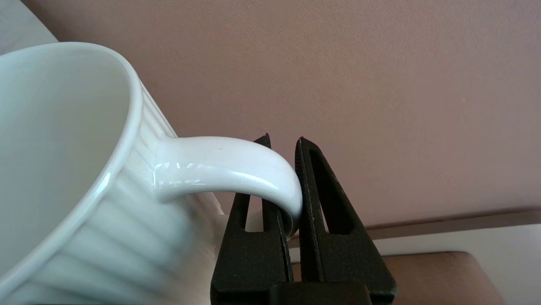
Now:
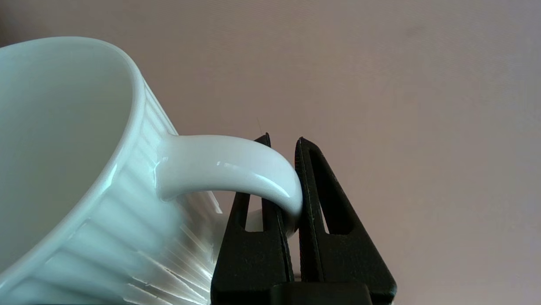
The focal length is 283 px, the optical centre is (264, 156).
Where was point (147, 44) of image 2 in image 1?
out of view
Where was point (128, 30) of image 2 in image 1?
out of view
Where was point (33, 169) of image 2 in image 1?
[48, 100]
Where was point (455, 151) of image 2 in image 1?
out of view
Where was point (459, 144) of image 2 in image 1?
out of view
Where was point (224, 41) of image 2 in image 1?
out of view
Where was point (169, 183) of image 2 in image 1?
moved
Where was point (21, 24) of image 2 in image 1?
[72, 26]
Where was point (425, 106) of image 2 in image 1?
out of view
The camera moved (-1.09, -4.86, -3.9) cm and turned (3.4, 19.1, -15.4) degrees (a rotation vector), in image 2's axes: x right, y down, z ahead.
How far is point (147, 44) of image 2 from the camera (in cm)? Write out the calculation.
Same point in image 1: out of view, so can't triangulate
Depth by eye ≈ 23.7 cm
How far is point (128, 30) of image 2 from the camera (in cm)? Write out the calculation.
Same point in image 1: out of view, so can't triangulate
Depth by eye ≈ 23.2 cm
